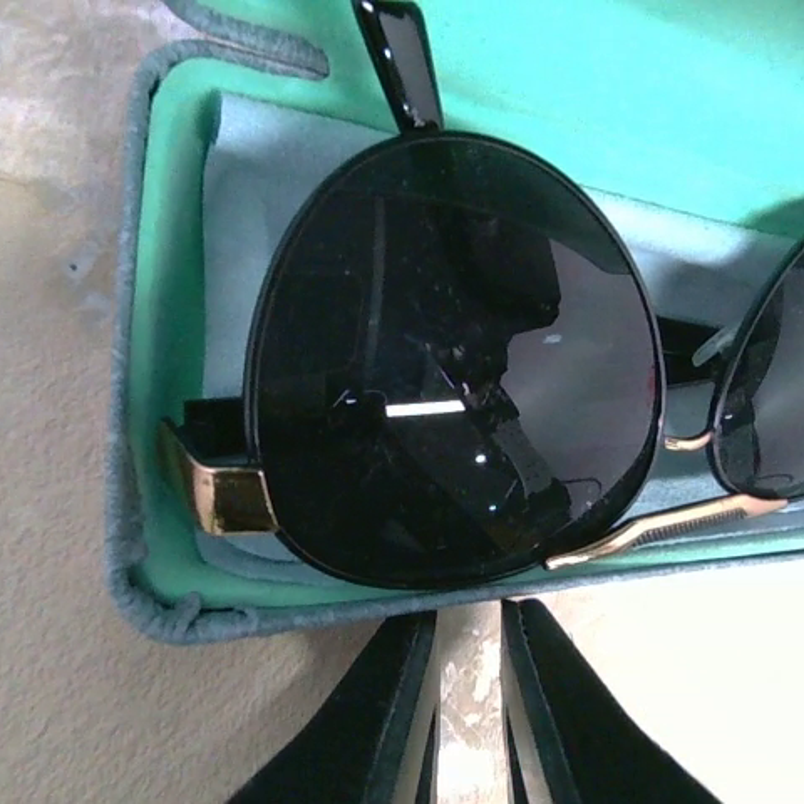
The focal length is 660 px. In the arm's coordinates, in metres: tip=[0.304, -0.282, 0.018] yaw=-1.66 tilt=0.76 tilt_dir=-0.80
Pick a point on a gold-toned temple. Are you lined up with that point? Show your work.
Gold-toned temple: pixel (226, 498)
Where the gripper would land, going straight down: (446, 626)
Error right in the picture ≈ -0.037 m
Error up in the picture ≈ 0.021 m
Picture right, in the arm's axes = (cos(yaw), sin(yaw)) = (cos(-1.66), sin(-1.66)) = (-0.089, -0.996)
Picture up, in the arm's axes = (-sin(yaw), cos(yaw)) = (0.996, -0.089)
Move = error right × picture right + error up × picture up = -0.037 × (-0.089, -0.996) + 0.021 × (0.996, -0.089) = (0.024, 0.035) m
Target = tip + move = (0.304, -0.282) + (0.024, 0.035) = (0.328, -0.247) m
Length of the move = √(0.024² + 0.035²) = 0.042 m
Lined up (within 0.02 m)? 0.042 ≥ 0.02, so no
